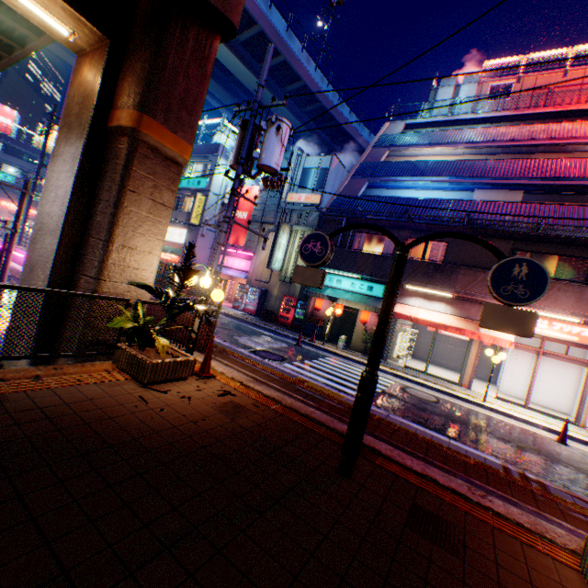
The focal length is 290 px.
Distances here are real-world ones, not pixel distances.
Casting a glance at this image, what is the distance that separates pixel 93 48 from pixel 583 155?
22.1 meters

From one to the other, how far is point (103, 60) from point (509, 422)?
15729 millimetres

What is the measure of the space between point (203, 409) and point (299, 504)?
2.24 m

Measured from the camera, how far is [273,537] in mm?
2654

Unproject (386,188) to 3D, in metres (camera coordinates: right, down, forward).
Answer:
(5.90, -6.72, 18.78)

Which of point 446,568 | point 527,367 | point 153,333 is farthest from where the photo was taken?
point 527,367

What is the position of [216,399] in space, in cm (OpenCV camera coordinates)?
(-139, 188, 525)

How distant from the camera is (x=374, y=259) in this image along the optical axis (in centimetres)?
1541

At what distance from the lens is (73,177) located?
6.00 m

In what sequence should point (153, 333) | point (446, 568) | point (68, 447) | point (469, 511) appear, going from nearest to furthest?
point (446, 568)
point (68, 447)
point (469, 511)
point (153, 333)

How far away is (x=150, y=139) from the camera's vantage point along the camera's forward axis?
6168 millimetres

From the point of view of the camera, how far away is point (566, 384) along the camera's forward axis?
14.3 meters

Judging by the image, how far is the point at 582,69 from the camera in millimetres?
17719

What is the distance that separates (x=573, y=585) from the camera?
3018 millimetres

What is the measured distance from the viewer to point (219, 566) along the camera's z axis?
2268 mm

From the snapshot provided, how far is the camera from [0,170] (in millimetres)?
49625

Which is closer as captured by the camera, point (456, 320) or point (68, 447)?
point (68, 447)

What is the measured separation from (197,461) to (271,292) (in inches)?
738

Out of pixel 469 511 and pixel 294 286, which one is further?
pixel 294 286

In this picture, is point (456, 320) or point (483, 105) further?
point (483, 105)

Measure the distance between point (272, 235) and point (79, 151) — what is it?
17.0 m

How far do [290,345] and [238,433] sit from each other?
10.2m

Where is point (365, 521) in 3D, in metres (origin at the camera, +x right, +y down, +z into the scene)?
(0.77, 2.45, 3.16)
